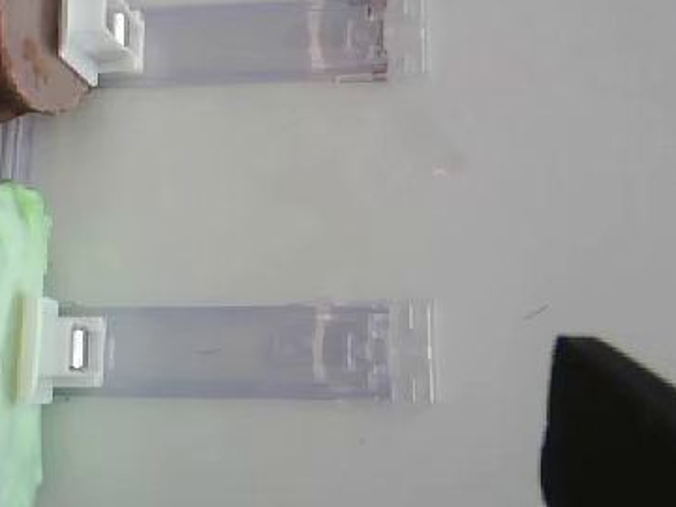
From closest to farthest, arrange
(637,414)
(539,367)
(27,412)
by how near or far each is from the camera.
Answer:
(637,414)
(27,412)
(539,367)

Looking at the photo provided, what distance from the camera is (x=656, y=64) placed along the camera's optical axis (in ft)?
1.163

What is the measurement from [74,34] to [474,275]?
0.175m

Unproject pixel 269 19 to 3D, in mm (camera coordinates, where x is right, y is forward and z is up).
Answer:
(-28, 373, 96)

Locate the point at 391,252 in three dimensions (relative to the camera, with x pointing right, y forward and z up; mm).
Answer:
(20, 352, 0)

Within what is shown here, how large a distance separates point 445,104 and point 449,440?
0.416ft

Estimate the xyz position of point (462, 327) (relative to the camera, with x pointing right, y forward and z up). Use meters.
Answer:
(0.046, 0.344, -0.027)

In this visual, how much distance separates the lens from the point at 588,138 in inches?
13.86

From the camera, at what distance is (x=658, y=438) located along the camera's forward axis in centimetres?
9.6

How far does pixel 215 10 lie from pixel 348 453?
186 mm

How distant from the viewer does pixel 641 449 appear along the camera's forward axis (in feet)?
0.328

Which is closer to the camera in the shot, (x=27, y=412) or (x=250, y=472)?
(x=27, y=412)

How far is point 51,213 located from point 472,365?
0.581ft

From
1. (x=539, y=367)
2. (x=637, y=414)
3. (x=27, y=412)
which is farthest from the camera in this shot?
(x=539, y=367)

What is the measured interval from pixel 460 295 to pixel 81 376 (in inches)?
5.71

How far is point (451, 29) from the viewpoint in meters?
0.365

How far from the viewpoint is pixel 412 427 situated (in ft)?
1.115

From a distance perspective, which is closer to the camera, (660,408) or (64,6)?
(660,408)

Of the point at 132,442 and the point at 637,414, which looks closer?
the point at 637,414

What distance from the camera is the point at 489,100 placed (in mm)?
358

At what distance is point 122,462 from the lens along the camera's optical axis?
1.142ft

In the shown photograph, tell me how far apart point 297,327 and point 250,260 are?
1.27 inches

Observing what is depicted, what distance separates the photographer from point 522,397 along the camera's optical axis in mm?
339
